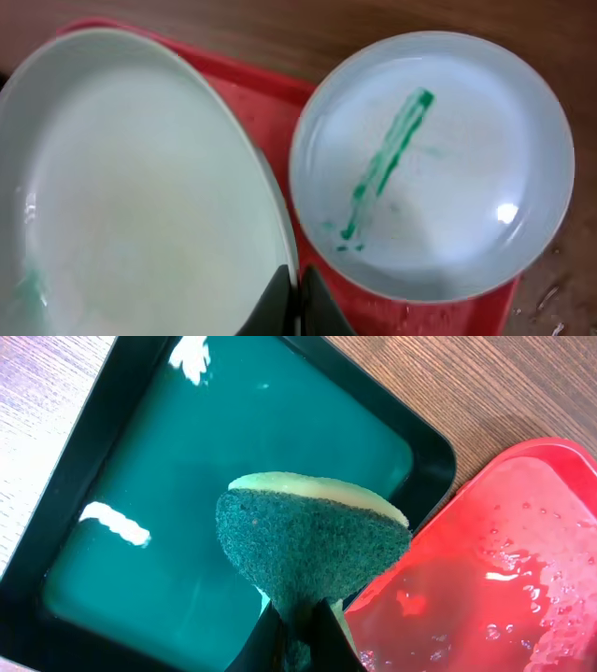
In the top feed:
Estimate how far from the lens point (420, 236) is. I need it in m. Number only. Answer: 0.236
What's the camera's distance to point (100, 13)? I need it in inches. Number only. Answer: 10.3
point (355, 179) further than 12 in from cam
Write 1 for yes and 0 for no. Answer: 0
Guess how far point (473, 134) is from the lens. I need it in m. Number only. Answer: 0.223
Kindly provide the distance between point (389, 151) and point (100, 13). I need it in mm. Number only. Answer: 270
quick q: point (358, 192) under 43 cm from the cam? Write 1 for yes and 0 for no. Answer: 1
